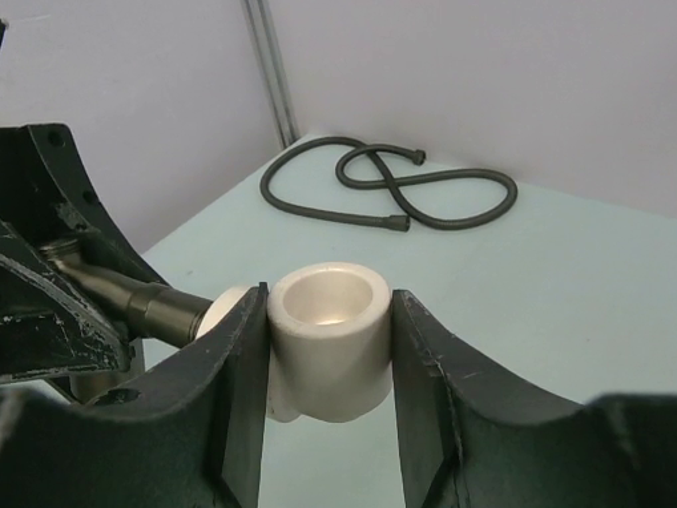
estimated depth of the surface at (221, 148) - 35 inches
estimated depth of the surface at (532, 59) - 24 inches
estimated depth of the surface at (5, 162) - 9 inches
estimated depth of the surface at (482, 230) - 26 inches
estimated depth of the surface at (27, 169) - 9 inches
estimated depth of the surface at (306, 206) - 30 inches
